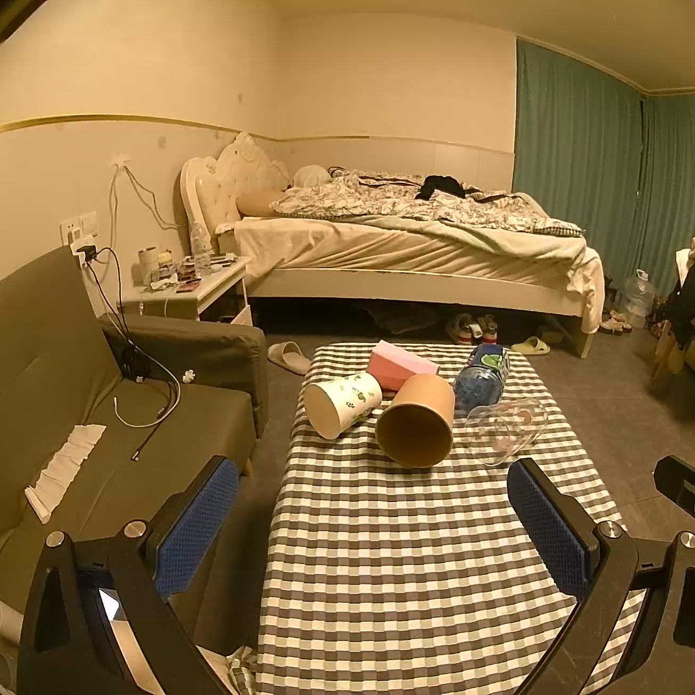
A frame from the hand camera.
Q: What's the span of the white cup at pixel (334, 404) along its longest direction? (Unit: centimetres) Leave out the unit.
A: 9.6
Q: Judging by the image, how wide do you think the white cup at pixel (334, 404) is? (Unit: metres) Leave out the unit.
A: 0.058
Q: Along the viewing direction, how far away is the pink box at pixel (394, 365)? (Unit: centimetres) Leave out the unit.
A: 45.8
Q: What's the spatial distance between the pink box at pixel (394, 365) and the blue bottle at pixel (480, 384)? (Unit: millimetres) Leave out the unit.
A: 122
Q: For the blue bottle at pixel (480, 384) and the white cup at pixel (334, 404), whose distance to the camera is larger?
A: blue bottle
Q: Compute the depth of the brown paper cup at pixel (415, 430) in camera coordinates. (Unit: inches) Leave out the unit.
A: 15.1
